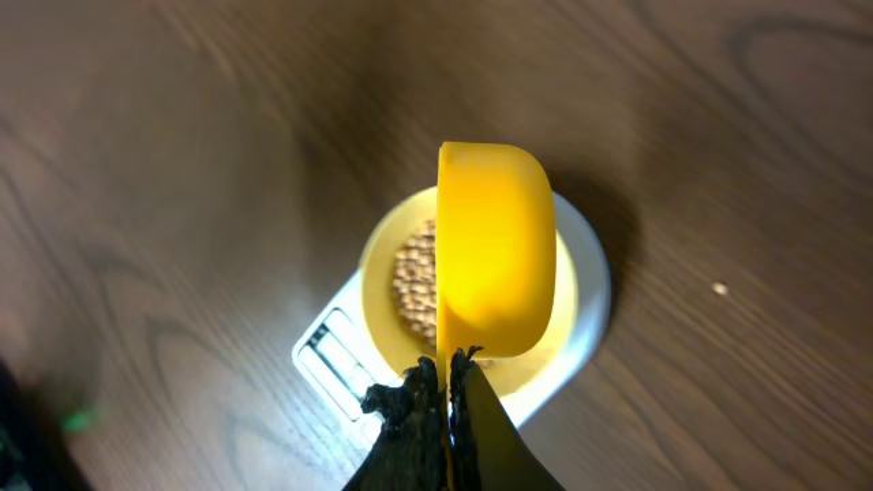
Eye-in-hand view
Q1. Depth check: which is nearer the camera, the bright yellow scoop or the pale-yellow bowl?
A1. The bright yellow scoop

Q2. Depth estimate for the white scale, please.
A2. Roughly 0.324 m

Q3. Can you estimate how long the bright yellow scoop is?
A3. Roughly 0.060 m

